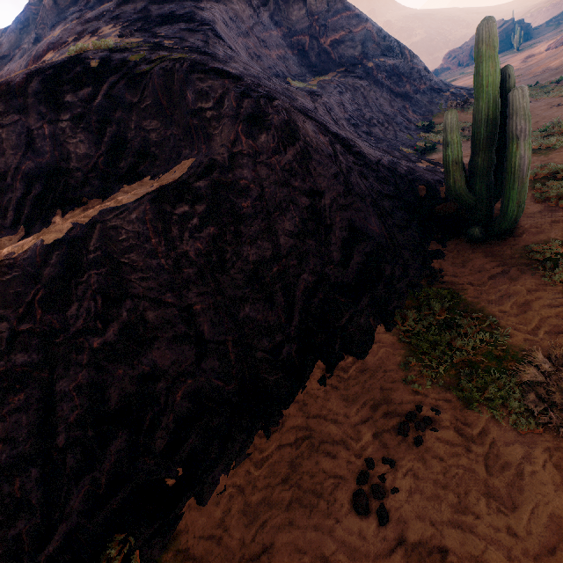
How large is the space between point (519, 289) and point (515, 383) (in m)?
2.05

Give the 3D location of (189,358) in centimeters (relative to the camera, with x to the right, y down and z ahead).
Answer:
(-149, 124, 455)

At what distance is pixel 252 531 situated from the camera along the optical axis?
3314 mm

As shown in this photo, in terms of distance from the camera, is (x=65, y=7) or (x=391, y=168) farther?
(x=65, y=7)

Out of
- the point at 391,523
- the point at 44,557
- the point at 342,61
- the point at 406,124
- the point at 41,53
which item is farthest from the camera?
the point at 342,61

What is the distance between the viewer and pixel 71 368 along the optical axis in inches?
154

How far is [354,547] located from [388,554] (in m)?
0.34

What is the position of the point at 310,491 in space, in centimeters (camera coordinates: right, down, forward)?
(36, 261, 350)

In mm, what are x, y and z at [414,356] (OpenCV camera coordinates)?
(2177, 1228, 4598)

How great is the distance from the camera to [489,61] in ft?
16.5

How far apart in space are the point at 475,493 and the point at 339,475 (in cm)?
144

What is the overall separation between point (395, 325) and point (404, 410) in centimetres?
168

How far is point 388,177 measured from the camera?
781 cm

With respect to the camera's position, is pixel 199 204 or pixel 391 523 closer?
pixel 391 523

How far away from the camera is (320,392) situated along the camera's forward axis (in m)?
4.64

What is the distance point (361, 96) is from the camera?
1587 centimetres

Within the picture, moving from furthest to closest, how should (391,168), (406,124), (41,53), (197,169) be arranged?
(406,124) > (41,53) > (391,168) > (197,169)

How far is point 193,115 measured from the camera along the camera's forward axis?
5.74 metres

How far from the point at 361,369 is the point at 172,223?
13.1 feet

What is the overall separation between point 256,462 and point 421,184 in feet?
26.5

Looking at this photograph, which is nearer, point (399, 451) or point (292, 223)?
point (399, 451)

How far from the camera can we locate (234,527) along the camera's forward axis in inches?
136

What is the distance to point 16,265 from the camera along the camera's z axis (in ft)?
13.7
